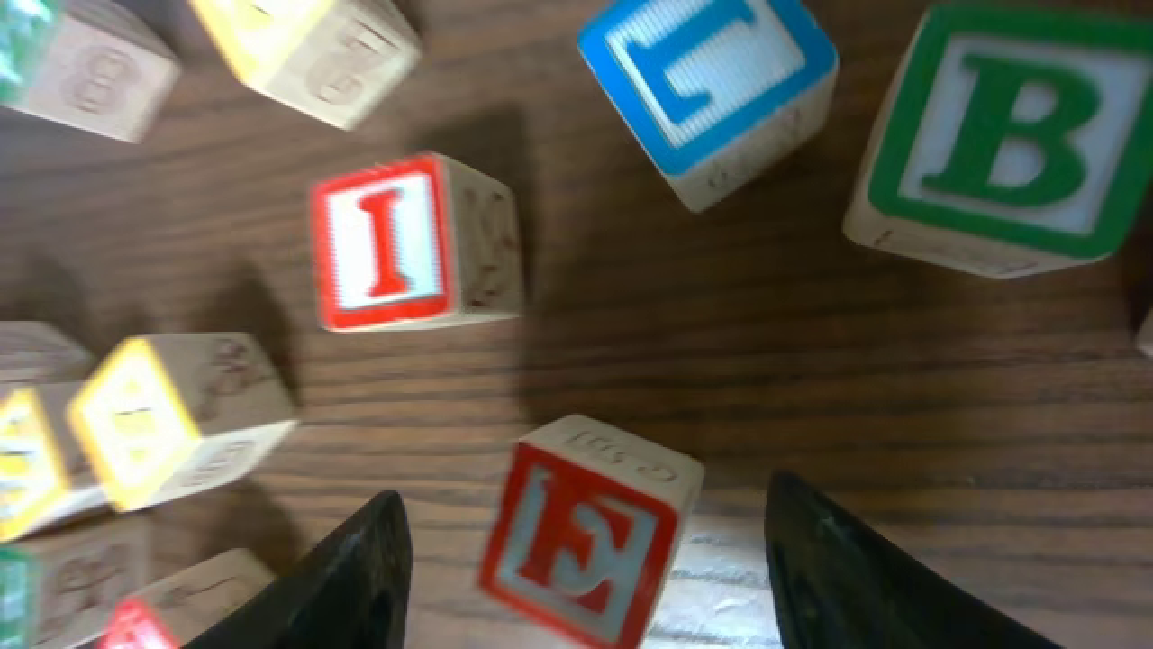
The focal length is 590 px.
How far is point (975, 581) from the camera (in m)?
0.103
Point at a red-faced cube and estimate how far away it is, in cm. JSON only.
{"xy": [415, 219], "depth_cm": 10.6}
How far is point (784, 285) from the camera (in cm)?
11.4
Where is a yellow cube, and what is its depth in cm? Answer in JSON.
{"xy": [321, 53], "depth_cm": 12.2}
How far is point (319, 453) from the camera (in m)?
0.150
